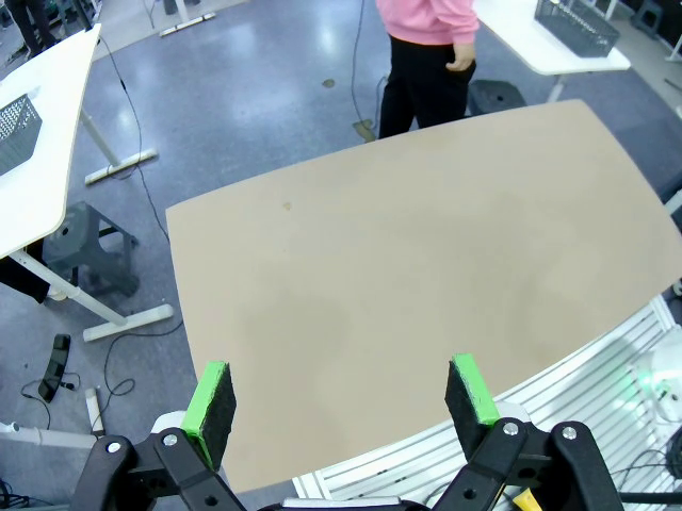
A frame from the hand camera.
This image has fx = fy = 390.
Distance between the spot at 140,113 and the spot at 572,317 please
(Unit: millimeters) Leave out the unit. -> 2588
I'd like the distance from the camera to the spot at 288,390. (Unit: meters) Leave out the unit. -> 0.631
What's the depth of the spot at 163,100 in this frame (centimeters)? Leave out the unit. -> 223.4
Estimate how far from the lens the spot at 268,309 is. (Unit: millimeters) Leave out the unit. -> 695
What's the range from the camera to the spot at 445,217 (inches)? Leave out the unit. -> 30.2
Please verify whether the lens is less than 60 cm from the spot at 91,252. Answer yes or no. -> no
